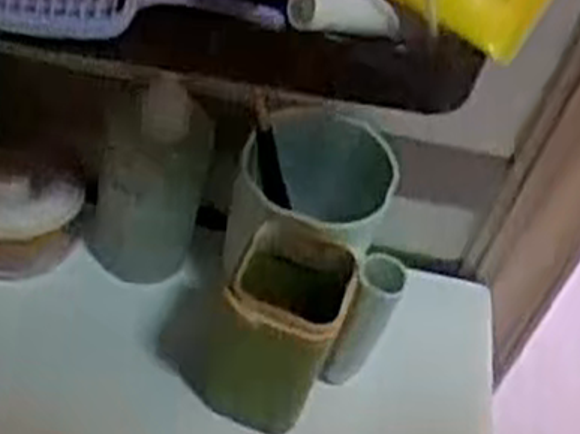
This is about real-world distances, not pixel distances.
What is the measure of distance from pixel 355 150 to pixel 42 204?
0.568 feet

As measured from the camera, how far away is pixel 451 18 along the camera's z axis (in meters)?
0.474

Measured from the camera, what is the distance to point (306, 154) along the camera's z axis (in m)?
0.643

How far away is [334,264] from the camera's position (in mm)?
609

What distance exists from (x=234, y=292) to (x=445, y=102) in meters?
0.142

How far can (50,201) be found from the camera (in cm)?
62.7

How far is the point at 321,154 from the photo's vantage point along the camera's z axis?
25.36 inches

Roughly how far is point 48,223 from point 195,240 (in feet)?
0.370

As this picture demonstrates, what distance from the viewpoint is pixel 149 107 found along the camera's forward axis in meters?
0.599

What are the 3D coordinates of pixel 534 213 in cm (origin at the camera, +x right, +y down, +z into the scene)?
(13.4, -0.3, 68.0)

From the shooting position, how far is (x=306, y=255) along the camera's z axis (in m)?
0.604

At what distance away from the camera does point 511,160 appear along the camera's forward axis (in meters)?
0.650

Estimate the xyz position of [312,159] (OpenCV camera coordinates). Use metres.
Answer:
(0.012, -0.032, 0.646)

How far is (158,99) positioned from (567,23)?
20.0 cm

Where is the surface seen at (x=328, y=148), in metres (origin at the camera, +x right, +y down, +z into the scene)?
(0.020, -0.037, 0.640)

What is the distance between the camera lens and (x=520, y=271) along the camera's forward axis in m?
0.717

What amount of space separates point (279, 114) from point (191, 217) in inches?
3.74
